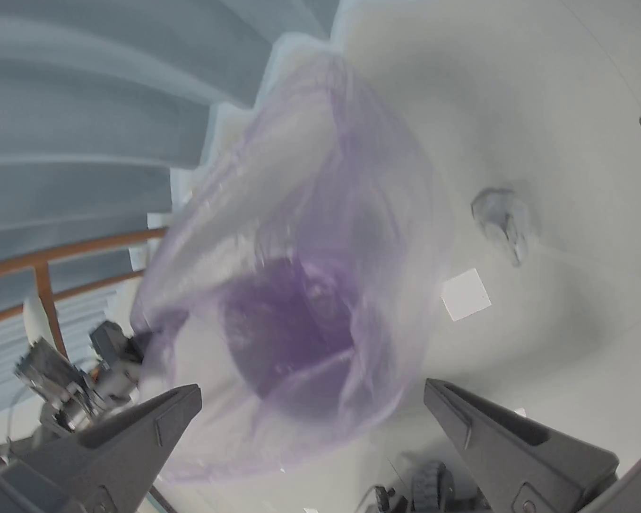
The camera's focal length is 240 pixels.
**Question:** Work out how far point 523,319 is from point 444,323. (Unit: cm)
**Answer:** 14.2

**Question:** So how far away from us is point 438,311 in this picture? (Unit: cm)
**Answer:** 39.8

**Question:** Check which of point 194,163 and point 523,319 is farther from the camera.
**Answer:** point 194,163

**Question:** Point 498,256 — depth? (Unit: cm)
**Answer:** 34.4

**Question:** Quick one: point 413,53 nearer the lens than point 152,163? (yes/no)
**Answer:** Yes.

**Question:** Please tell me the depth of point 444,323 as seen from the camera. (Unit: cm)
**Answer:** 39.7

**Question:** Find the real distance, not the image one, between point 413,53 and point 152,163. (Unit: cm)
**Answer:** 52.2

